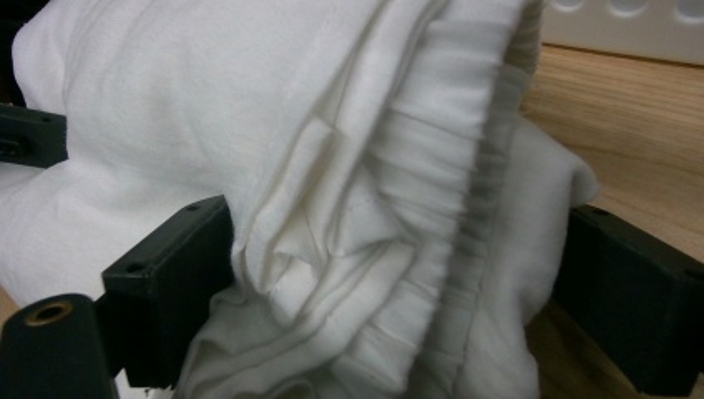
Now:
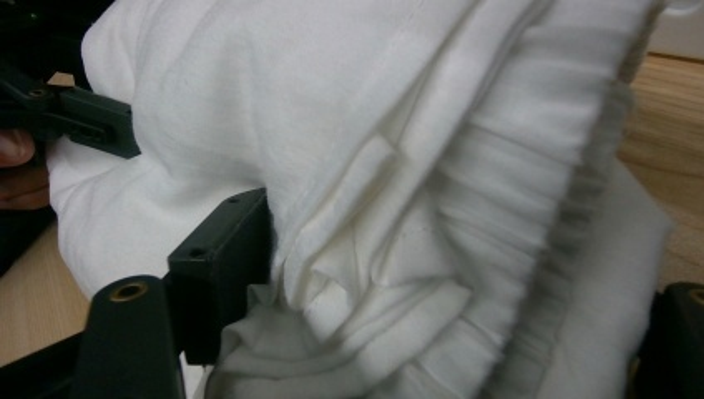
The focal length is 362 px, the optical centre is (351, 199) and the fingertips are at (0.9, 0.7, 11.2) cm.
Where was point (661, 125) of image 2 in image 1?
[564, 107]
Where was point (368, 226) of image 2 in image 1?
[317, 206]
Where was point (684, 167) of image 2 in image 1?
[582, 141]
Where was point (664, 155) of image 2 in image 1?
[567, 132]
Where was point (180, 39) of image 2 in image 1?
[116, 39]
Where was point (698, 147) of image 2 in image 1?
[591, 123]
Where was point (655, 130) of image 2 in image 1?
[559, 111]
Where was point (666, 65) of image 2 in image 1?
[565, 55]
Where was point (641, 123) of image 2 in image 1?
[548, 106]
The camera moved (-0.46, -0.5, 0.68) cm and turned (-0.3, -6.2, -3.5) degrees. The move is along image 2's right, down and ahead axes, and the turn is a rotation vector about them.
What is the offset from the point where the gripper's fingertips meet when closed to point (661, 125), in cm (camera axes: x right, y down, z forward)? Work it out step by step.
Match in image 1: (564, 107)
Lens distortion: small
With the camera's turn undone = (564, 107) rotated by (0.3, 6.2, 3.5) degrees = (627, 113)
Parallax in x = 627 - 661 = -34 px
Pixels from centre = 627 - 351 = 276 px
Depth = (focal length * move right - pixels from centre * move ahead) / parallax = (362 * (-0.46) - 276 * 0.68) / (-34) = (-166.52 - 187.68) / (-34) = -354.2 / (-34) = 10.4 cm
Right of the camera = (x - centre x) * depth / focal length = (661 - 351) * 10.4 / 362 = 8.9 cm
Down from the camera = (y - centre y) * depth / focal length = (125 - 199) * 10.4 / 362 = -2.1 cm
Offset = (right, down, depth) - fingertips = (8.9, -2.1, 10.4) - (0.9, 0.7, 11.2) = (8.0, -2.8, -0.8) cm
Is that point where the fingertips would close? no
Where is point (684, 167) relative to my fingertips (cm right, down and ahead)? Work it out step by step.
Match in image 1: (582, 141)
Lens distortion: small
With the camera's turn undone = (582, 141) rotated by (0.3, 6.2, 3.5) degrees = (645, 151)
Parallax in x = 645 - 684 = -39 px
Pixels from centre = 645 - 351 = 294 px
Depth = (focal length * move right - pixels from centre * move ahead) / parallax = (362 * (-0.46) - 294 * 0.68) / (-39) = (-166.52 - 199.92) / (-39) = -366.44 / (-39) = 9.4 cm
Right of the camera = (x - centre x) * depth / focal length = (684 - 351) * 9.4 / 362 = 8.6 cm
Down from the camera = (y - centre y) * depth / focal length = (167 - 199) * 9.4 / 362 = -0.8 cm
Offset = (right, down, depth) - fingertips = (8.6, -0.8, 9.4) - (0.9, 0.7, 11.2) = (7.7, -1.5, -1.8) cm
Is that point where the fingertips would close? no
